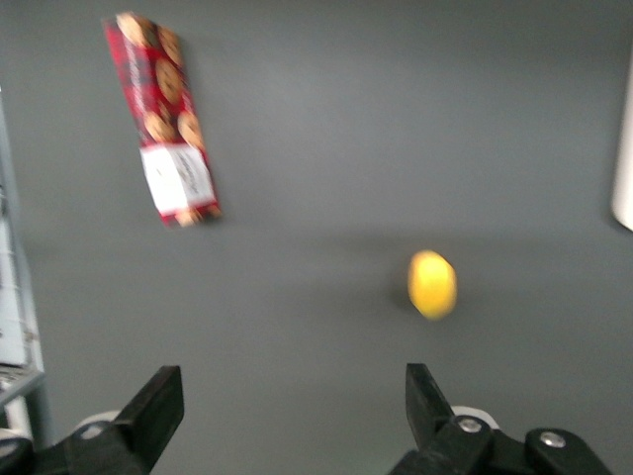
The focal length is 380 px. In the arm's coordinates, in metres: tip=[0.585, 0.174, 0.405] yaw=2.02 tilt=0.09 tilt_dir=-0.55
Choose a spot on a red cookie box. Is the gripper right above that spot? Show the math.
Red cookie box: pixel (161, 118)
Spot straight below the gripper: (329, 220)
Gap right in the image: about -0.199 m
Gap up in the image: about 0.137 m
Image right, in the arm's axes = (cos(yaw), sin(yaw)) = (cos(2.02), sin(2.02)) = (-0.434, 0.901)
Image up, in the arm's axes = (-sin(yaw), cos(yaw)) = (-0.901, -0.434)
Move = gap right * image right + gap up * image up = -0.199 * (-0.434, 0.901) + 0.137 * (-0.901, -0.434) = (-0.037, -0.239) m
Goal = tip + move = (0.585, 0.174) + (-0.037, -0.239) = (0.548, -0.065) m
Distance to move = sqrt((-0.037)^2 + (-0.239)^2) = 0.242 m
Lined up (within 0.02 m)? 0.242 >= 0.02, so no
